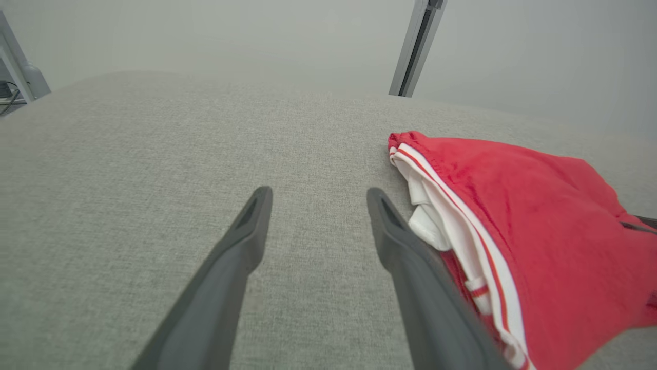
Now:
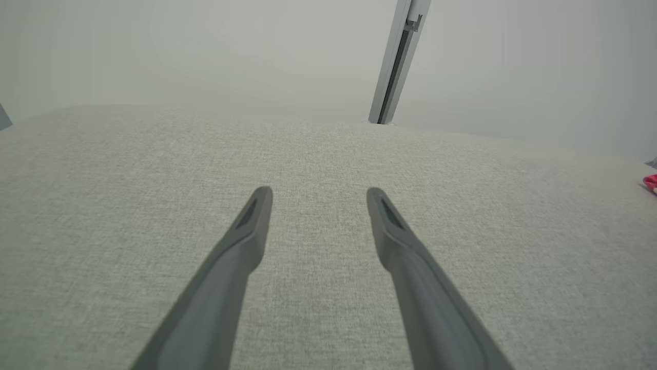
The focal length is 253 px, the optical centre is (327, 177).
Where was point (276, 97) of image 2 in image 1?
[300, 70]
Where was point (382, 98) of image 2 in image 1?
[403, 73]
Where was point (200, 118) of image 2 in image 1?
[236, 79]
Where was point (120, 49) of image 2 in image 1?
[154, 20]
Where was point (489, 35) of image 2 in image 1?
[514, 10]
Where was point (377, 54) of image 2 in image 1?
[400, 27]
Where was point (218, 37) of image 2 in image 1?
[247, 9]
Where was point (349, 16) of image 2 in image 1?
out of view
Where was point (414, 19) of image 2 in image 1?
out of view
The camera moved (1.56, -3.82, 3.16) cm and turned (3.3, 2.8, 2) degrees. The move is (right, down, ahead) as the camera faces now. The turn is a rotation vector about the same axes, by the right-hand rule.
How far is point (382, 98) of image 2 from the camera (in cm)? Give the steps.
Same point in image 1: (403, 73)
Lens distortion: small
Corrected for the turn = (403, 73) rotated by (-3.3, -2.8, -2) degrees = (385, 89)
Disparity in y = 89 − 98 = -9 px, too small to triangulate
Depth by eye ≈ 66.5 cm
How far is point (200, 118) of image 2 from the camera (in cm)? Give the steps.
Same point in image 1: (236, 79)
Lens distortion: small
Corrected for the turn = (236, 79) rotated by (-3.3, -2.8, -2) degrees = (221, 97)
Disparity in x = 221 − 200 = 21 px
Pixels from centre = 221 − 327 = -106 px
Depth = (focal length × move right − pixels from centre × move ahead) ÷ disparity = (253 × 1.56 − (-106) × 3.16) ÷ 21 = (394.68 − (-334.96)) ÷ 21 = 729.64 ÷ 21 = 34.7 cm
